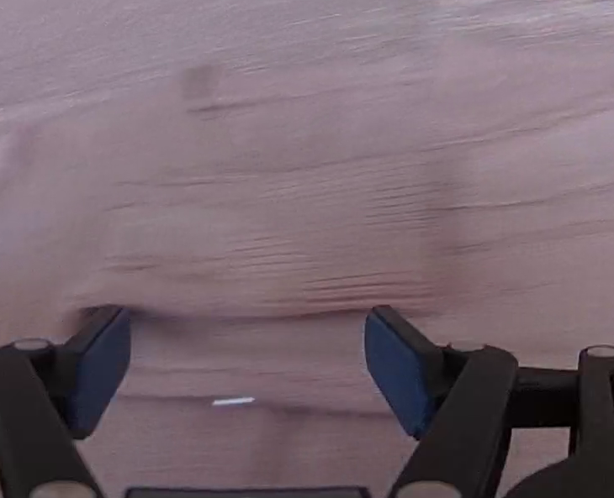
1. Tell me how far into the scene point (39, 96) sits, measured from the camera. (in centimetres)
44.1
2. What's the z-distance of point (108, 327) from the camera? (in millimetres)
115
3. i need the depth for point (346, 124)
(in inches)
12.4
